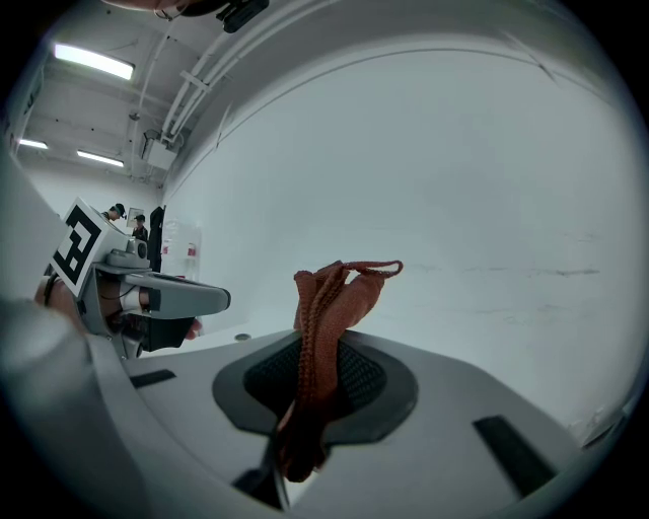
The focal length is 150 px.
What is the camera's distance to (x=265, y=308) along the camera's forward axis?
0.618m

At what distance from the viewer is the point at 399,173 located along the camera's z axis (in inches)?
15.81

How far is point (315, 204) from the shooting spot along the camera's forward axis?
0.532 m

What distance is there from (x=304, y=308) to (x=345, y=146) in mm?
597

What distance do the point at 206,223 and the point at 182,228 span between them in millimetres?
212

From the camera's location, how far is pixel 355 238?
45.6 cm

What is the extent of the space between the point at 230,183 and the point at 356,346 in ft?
3.706

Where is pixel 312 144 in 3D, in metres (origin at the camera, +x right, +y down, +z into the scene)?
(-0.048, -0.472, 0.564)

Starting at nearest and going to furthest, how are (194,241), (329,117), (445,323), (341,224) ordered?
(445,323)
(341,224)
(329,117)
(194,241)

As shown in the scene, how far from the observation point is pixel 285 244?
585mm

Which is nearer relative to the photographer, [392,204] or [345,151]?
[392,204]

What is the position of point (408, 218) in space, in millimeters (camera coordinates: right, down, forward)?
(231, -104, 387)

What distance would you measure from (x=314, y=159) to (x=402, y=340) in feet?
2.265

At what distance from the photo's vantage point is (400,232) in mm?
395

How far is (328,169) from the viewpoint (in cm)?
51.8

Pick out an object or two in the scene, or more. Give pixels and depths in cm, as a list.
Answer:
- cloth [327, 314]: 9.4 cm

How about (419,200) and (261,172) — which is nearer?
(419,200)

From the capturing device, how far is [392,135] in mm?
411
